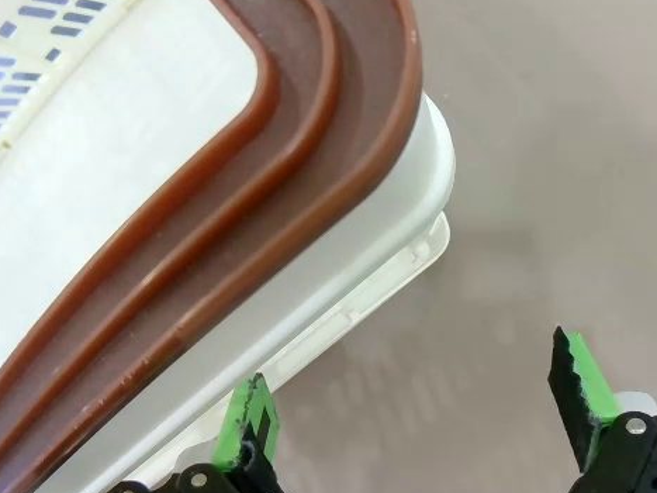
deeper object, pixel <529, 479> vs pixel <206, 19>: pixel <206, 19>
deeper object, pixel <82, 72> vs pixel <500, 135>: pixel <82, 72>
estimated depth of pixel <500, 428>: 22.8 centimetres
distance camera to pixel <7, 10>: 22.3 centimetres
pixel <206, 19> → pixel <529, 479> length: 30.9 centimetres
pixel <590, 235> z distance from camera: 22.3 centimetres
